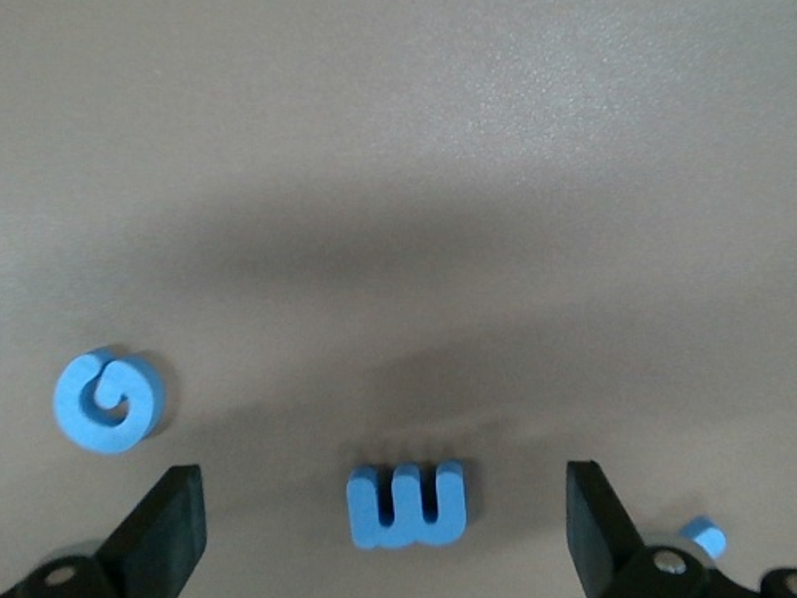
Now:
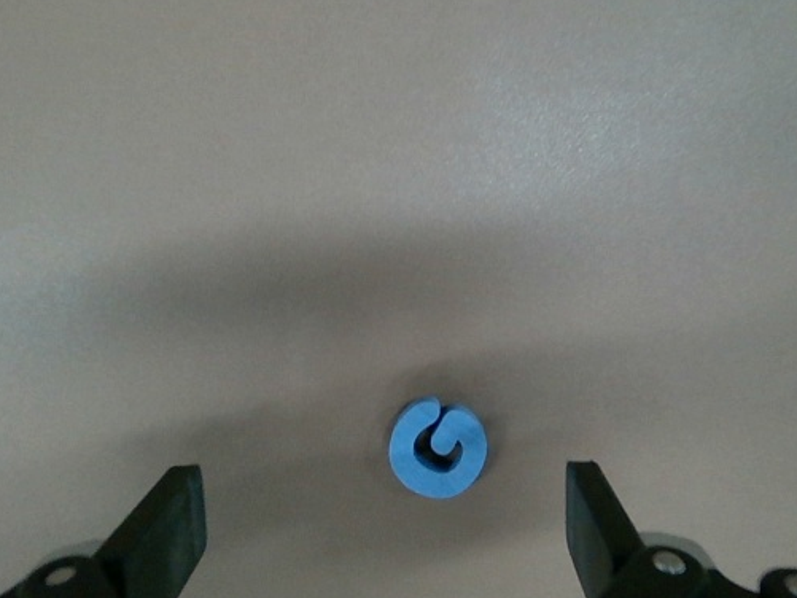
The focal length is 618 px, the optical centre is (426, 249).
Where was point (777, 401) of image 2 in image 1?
[465, 327]
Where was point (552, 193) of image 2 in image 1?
[193, 117]
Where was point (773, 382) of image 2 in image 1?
[459, 307]
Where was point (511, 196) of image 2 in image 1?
[149, 124]
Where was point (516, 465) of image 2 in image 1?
[198, 411]
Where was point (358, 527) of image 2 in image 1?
[47, 485]
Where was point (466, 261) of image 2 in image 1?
[113, 199]
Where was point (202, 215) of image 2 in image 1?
out of view
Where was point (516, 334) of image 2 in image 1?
[176, 274]
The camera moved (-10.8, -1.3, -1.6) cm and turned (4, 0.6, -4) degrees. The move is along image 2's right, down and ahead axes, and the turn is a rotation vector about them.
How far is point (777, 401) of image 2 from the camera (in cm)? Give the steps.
Match in image 1: (465, 327)
Lens distortion: small
Without the rotation = (465, 327) rotated by (-4, -0.6, 4) degrees = (452, 374)
Disparity in x = 452 - 777 = -325 px
Pixels from centre = 452 - 426 = 26 px
Depth = (focal length · move right - pixels from centre · move ahead) / disparity = (618 · (-10.8) - 26 · (-1.6)) / (-325) = (-6674.4 - (-41.6)) / (-325) = -6632.8 / (-325) = 20.4 cm
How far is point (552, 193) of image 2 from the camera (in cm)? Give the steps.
Match in image 1: (193, 117)
Lens distortion: small
Without the rotation = (193, 117) rotated by (-4, -0.6, 4) degrees = (197, 145)
Disparity in x = 197 - 552 = -355 px
Pixels from centre = 197 - 426 = -229 px
Depth = (focal length · move right - pixels from centre · move ahead) / disparity = (618 · (-10.8) - (-229) · (-1.6)) / (-355) = (-6674.4 - 366.4) / (-355) = -7040.8 / (-355) = 19.8 cm
